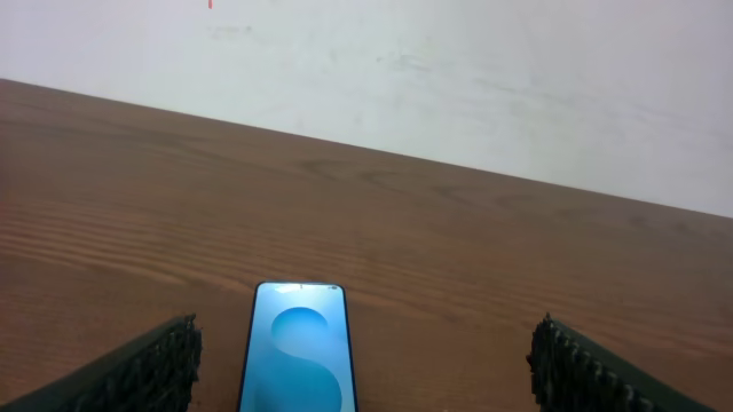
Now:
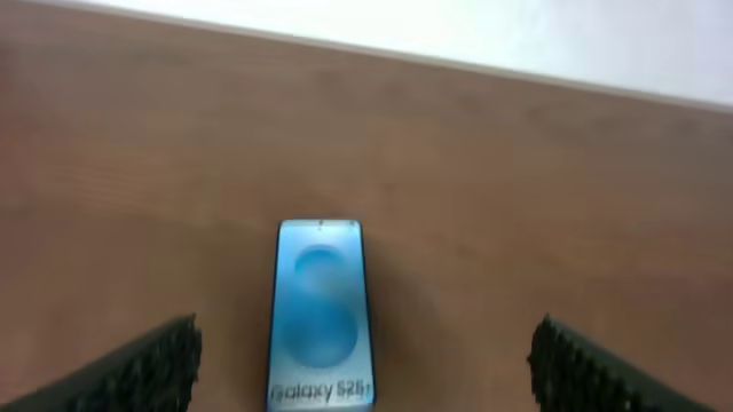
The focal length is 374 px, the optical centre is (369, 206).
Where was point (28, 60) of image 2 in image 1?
[18, 133]
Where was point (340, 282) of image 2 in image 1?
[322, 344]
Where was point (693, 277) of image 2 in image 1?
[679, 349]
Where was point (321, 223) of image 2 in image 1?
[301, 286]
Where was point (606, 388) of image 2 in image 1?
on the gripper
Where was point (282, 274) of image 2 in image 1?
[258, 333]
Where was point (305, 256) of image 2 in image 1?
[284, 317]
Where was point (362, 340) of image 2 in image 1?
[346, 406]
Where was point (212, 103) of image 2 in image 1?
[197, 179]
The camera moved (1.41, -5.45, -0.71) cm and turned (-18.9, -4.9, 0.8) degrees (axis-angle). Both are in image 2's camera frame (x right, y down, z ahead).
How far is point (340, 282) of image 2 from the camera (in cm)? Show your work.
In image 1: (322, 344)
Lens distortion: small
With the camera's turn undone = (322, 344) rotated by (18.9, 4.9, -0.8) degrees = (357, 215)
Parallax in y = 215 - 282 = -67 px
Pixels from centre = 215 - 206 = 9 px
Depth = (focal length * move down - pixels from centre * move ahead) / parallax = (374 * (-5.45) - 9 * (-0.71)) / (-67) = (-2038.3 - (-6.39)) / (-67) = -2031.91 / (-67) = 30.3 cm
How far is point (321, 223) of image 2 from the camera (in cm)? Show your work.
In image 1: (301, 286)
Lens distortion: small
With the camera's turn undone = (301, 286) rotated by (18.9, 4.9, -0.8) degrees = (335, 162)
Parallax in y = 162 - 223 = -61 px
Pixels from centre = 162 - 206 = -44 px
Depth = (focal length * move down - pixels from centre * move ahead) / parallax = (374 * (-5.45) - (-44) * (-0.71)) / (-61) = (-2038.3 - 31.24) / (-61) = -2069.54 / (-61) = 33.9 cm
